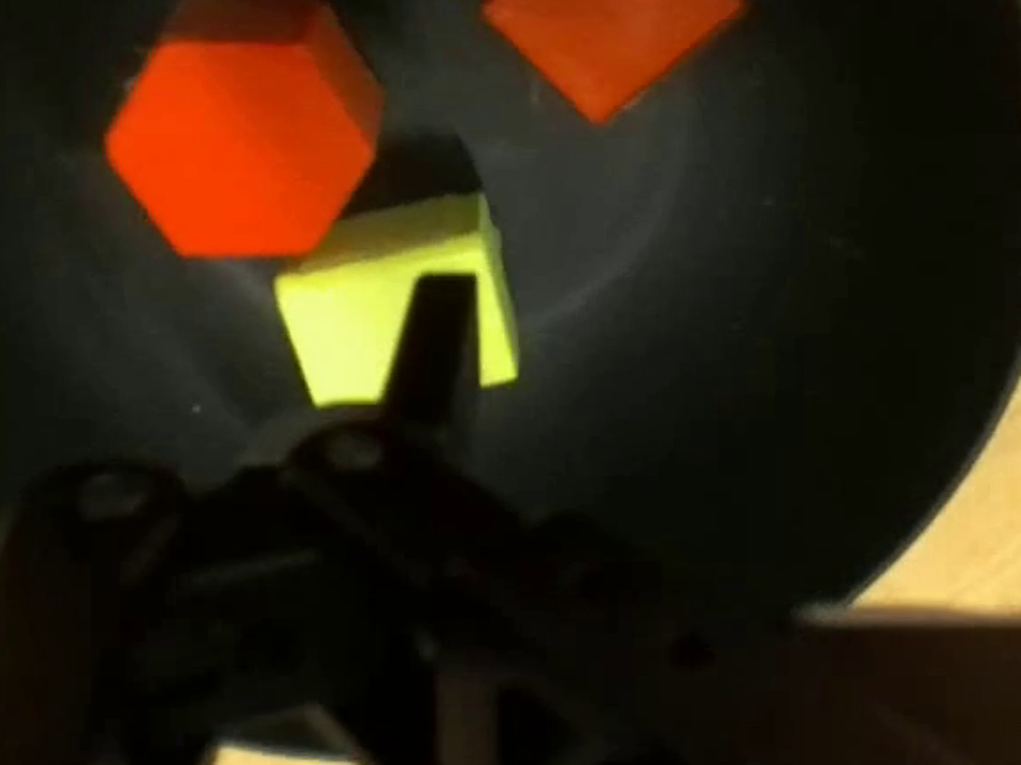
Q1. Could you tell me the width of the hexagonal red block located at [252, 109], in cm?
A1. Somewhere near 3.5cm.

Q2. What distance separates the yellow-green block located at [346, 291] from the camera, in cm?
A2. 20.8cm.

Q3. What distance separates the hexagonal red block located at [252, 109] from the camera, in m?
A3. It's 0.193m away.

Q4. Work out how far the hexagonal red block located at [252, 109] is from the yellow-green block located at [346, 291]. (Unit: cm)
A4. Straight line: 3.3cm.

